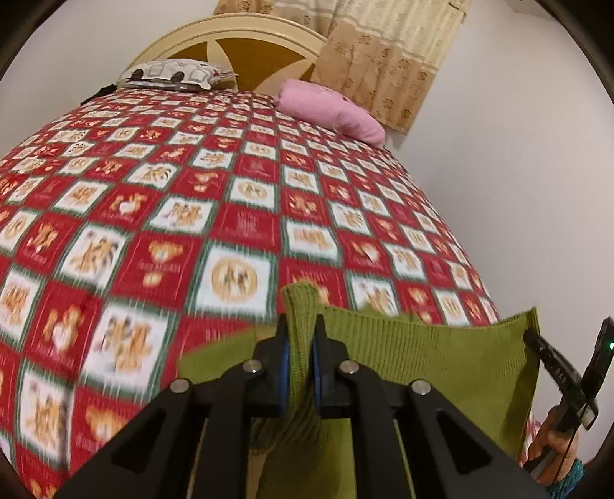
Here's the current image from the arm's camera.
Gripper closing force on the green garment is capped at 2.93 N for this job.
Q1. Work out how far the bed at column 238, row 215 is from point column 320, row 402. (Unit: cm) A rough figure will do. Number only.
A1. 30

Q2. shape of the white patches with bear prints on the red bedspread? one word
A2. square

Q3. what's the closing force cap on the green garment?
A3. The closing force is capped at 2.93 N.

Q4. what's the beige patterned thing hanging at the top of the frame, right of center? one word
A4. curtain

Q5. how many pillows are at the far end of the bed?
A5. two pillows

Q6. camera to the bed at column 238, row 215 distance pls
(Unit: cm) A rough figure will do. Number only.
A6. 32

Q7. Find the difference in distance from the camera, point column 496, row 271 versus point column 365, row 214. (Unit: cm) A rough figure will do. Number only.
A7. 60

